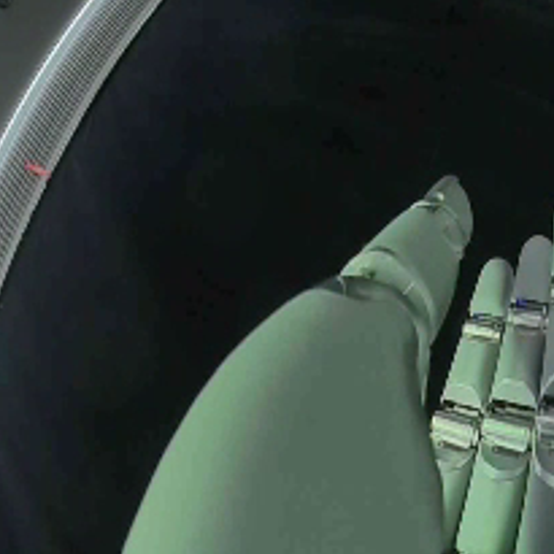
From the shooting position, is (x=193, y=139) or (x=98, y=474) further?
(x=193, y=139)

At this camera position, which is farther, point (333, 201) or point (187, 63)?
point (187, 63)

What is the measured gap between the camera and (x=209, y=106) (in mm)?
944

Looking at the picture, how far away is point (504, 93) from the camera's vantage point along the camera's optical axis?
613 millimetres

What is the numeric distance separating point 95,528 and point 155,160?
0.709 m

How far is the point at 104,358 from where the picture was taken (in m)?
0.807

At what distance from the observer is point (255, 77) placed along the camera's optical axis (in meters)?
0.914

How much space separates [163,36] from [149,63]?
0.371 ft

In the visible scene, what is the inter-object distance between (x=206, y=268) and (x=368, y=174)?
35.3 cm

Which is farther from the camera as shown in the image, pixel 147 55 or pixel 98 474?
pixel 147 55

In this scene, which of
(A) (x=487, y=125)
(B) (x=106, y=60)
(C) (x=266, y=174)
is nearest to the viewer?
(A) (x=487, y=125)

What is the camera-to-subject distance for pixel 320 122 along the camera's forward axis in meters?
0.767

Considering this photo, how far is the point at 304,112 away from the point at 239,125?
163mm

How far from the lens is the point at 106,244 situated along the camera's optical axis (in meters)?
0.933

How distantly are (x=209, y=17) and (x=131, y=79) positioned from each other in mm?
309

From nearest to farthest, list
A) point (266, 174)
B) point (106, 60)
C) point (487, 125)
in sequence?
point (487, 125)
point (266, 174)
point (106, 60)

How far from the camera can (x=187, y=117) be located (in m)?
0.967

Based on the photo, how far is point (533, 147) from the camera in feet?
1.805

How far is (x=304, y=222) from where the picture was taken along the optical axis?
695 millimetres

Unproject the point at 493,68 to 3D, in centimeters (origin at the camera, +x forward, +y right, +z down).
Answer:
(64.3, 42.7, -37.3)

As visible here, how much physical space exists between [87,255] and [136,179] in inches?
8.00

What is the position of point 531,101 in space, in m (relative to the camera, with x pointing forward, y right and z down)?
(0.582, 0.477, -0.304)

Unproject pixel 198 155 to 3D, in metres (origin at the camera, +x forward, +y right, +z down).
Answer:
(0.890, -0.195, -0.235)
